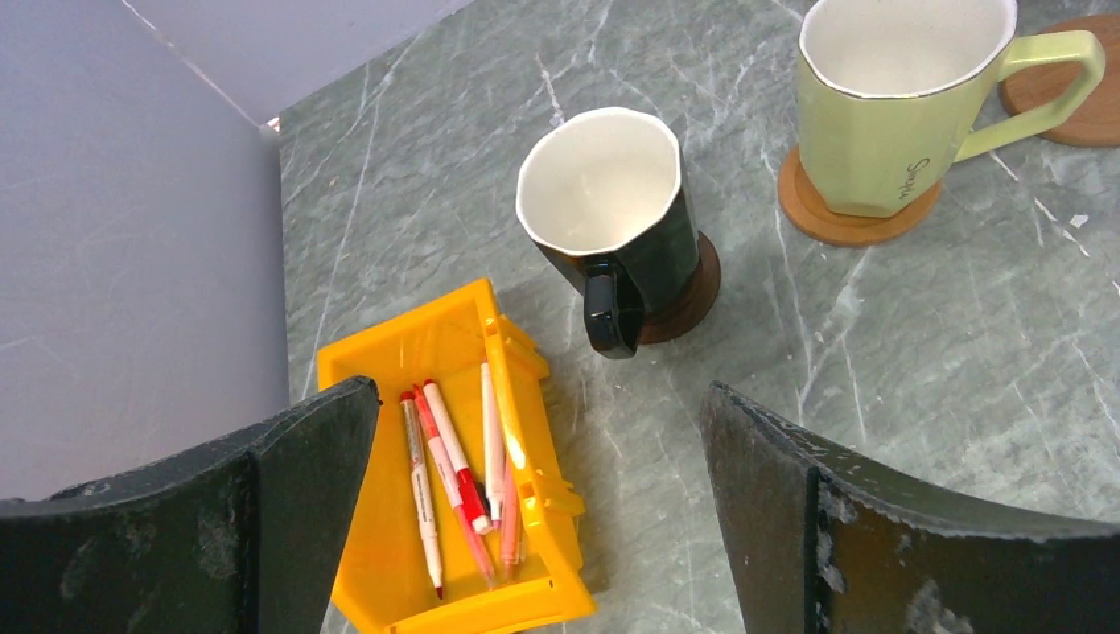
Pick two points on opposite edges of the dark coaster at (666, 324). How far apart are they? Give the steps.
True span ≈ 7.0 cm
Opposite edges: (660, 342), (716, 252)
Span in pixels = √((716 − 660)² + (342 − 252)²) = 106 px
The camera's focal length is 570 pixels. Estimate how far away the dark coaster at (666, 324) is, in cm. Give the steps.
Distance from the camera = focal length × true span ÷ span in pixels = 570 × 7.0 ÷ 106 = 37.6 cm
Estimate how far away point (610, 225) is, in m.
0.308
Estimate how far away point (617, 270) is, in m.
0.266
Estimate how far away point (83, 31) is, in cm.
44.2
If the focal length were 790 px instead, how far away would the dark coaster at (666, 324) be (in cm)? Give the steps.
Distance from the camera = focal length × true span ÷ span in pixels = 790 × 7.0 ÷ 106 = 52.2 cm
